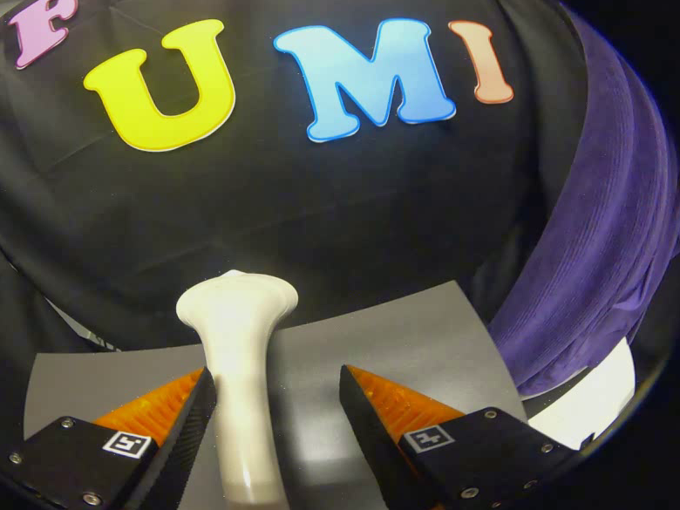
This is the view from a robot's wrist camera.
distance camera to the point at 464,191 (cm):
72
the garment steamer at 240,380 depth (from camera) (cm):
16
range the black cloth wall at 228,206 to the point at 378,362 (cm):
50
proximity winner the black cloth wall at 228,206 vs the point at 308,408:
point at 308,408
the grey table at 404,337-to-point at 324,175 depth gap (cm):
36
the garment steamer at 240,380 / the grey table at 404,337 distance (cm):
15
